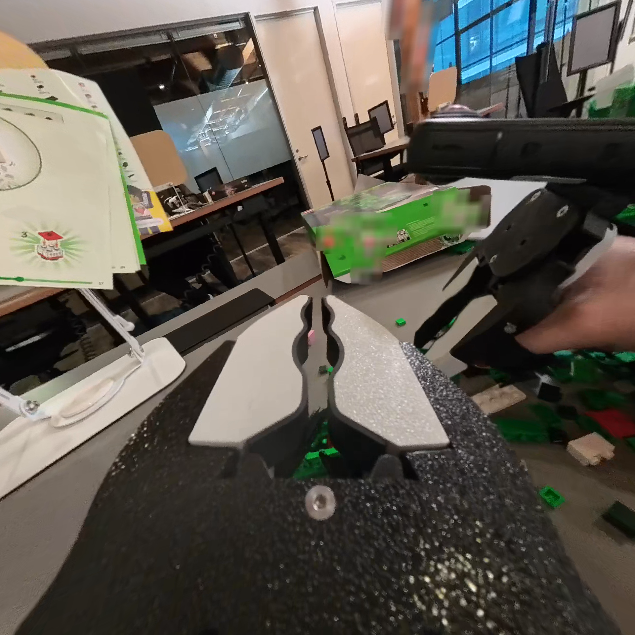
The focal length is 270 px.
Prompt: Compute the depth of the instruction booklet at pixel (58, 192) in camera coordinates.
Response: Around 25.5 centimeters.

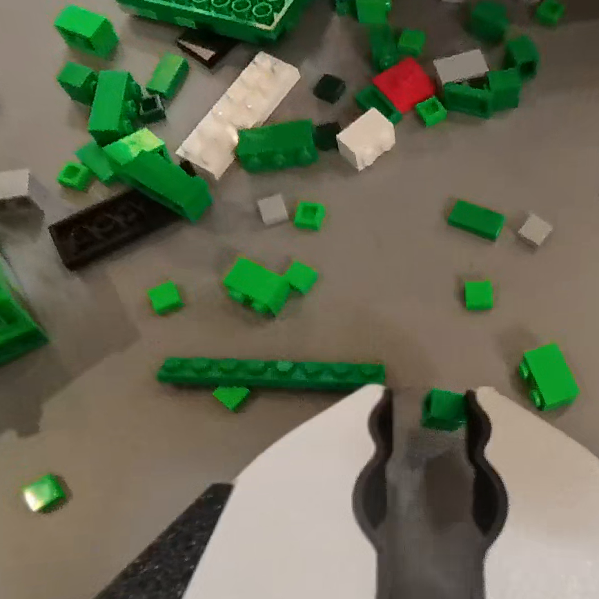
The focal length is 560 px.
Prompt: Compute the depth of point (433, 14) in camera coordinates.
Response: Around 22.1 centimeters.

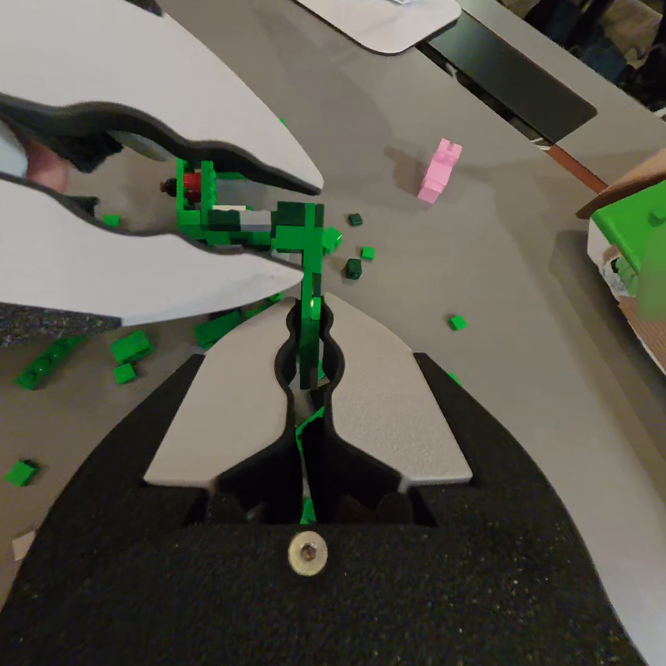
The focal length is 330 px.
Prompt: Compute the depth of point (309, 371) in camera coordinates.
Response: Around 12.1 centimeters.

